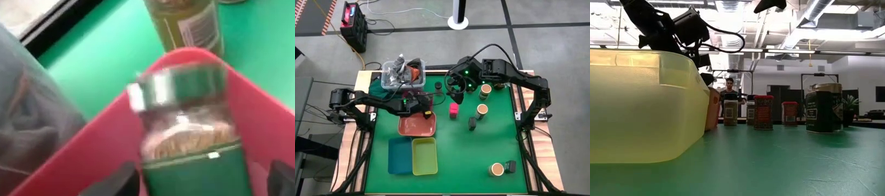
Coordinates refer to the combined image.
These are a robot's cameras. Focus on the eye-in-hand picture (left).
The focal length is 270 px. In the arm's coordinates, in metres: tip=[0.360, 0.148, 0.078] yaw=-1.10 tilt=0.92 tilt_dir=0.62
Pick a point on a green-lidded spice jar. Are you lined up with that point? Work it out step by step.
Green-lidded spice jar: pixel (188, 134)
Where the gripper would land, going straight down: (202, 175)
Offset right in the picture ≈ -0.002 m
Offset up in the picture ≈ 0.008 m
Picture right, in the arm's axes = (cos(yaw), sin(yaw)) = (cos(-1.10), sin(-1.10)) = (0.454, -0.891)
Picture up, in the arm's axes = (-sin(yaw), cos(yaw)) = (0.891, 0.454)
Move = offset right · picture right + offset up · picture up = -0.002 · (0.454, -0.891) + 0.008 · (0.891, 0.454) = (0.006, 0.005) m
Target = tip + move = (0.360, 0.148) + (0.006, 0.005) = (0.366, 0.153) m
Length of the move = √(0.006² + 0.005²) = 0.008 m
Lined up (within 0.02 m)? 0.008 < 0.02, so yes
